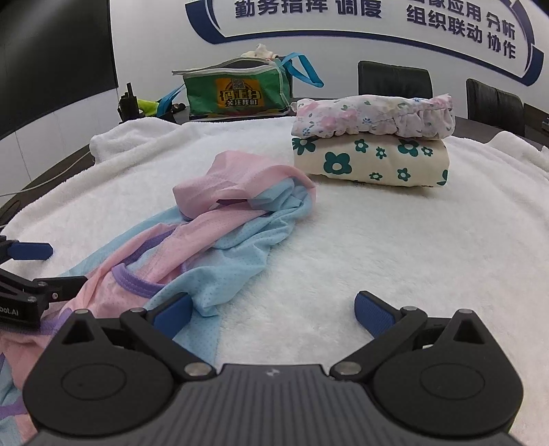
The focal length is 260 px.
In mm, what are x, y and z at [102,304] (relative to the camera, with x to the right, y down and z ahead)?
(-105, 44, 126)

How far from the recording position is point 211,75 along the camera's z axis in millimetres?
536

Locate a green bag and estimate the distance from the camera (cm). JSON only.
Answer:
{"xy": [237, 91], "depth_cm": 55.3}

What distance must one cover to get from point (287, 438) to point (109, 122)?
105.68 inches

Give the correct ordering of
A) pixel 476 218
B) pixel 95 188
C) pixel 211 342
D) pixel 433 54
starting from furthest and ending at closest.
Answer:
1. pixel 433 54
2. pixel 95 188
3. pixel 476 218
4. pixel 211 342

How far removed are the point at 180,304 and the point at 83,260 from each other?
0.138 meters

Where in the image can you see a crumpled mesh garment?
(206,240)

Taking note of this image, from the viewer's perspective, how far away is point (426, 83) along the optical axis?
112.7 cm

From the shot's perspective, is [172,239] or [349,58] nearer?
[172,239]

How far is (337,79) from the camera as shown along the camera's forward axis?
6.705 ft

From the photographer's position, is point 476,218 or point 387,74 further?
point 387,74

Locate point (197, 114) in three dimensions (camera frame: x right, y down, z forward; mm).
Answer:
(-201, -314, 606)

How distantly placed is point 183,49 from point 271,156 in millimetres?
2670

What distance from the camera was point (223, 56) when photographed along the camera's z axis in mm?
2076

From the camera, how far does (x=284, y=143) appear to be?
0.378m

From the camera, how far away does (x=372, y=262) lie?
17.5 cm

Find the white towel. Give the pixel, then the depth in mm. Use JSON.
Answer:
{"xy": [377, 240], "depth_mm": 192}

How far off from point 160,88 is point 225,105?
2384 millimetres

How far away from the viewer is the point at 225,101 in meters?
0.577

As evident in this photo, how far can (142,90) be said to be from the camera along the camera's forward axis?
213.3 cm
